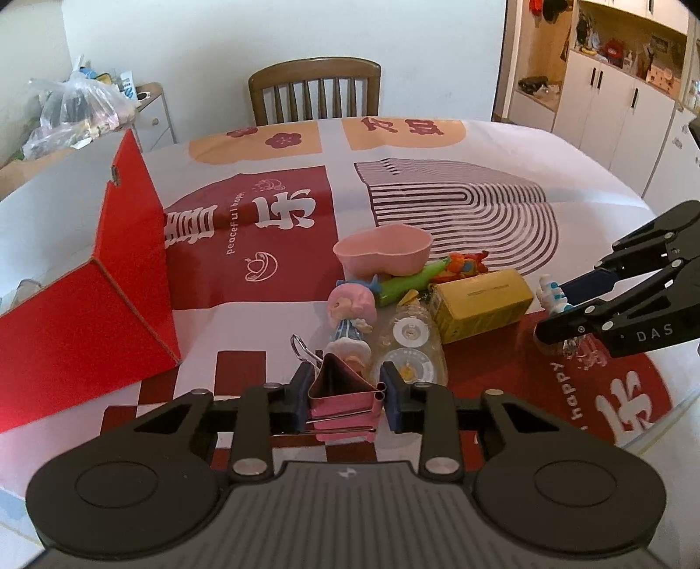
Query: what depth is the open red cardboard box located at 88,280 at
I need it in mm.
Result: 119
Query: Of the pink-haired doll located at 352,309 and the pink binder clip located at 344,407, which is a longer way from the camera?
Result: pink-haired doll
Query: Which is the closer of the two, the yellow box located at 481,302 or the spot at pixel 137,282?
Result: spot at pixel 137,282
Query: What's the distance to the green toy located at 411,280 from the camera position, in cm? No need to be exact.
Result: 23
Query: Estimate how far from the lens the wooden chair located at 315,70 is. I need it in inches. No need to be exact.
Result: 35
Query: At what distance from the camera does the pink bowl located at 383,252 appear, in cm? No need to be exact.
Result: 25
